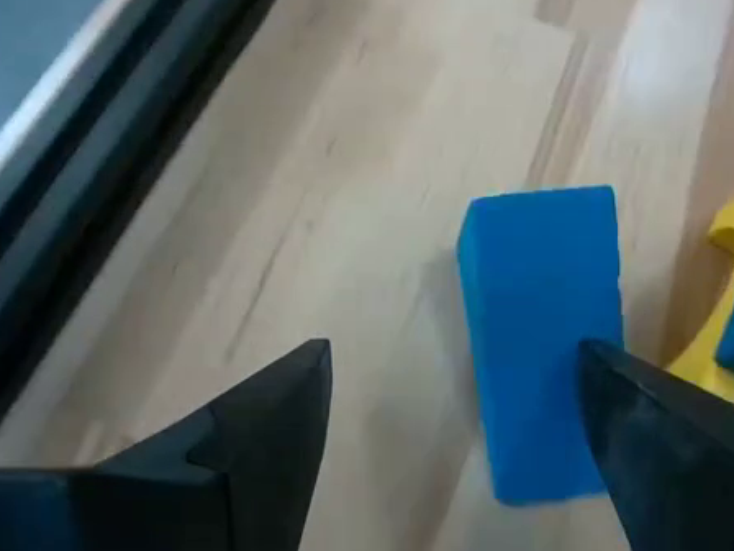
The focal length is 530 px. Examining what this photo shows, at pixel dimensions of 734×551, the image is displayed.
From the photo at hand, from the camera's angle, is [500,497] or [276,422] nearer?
[276,422]

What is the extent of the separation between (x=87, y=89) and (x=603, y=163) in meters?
0.12

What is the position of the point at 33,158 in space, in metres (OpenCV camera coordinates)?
(-0.064, -0.023, 0.107)

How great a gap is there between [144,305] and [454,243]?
0.07 m

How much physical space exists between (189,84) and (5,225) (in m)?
0.05

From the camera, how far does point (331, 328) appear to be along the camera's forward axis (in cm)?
11.6

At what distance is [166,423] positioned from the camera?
112mm

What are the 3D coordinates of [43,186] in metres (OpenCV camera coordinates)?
(-0.063, -0.018, 0.109)

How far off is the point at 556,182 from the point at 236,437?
0.09 meters

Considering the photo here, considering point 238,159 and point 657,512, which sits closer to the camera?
point 657,512

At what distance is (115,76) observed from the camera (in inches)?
4.48

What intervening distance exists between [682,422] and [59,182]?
11.9 cm

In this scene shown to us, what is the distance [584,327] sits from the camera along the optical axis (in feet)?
0.32

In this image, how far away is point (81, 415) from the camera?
11.3cm

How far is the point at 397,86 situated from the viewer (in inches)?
5.23

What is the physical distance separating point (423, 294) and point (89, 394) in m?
0.07

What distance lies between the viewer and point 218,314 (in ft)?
0.39

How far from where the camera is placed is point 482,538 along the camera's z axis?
0.10 metres

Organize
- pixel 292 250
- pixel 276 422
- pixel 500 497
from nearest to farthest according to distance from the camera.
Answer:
pixel 276 422
pixel 500 497
pixel 292 250

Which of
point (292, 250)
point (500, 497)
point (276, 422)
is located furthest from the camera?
point (292, 250)

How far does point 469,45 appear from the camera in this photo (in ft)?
0.45

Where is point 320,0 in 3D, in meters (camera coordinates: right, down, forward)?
(-0.012, -0.073, 0.141)

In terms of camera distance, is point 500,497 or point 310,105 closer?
point 500,497
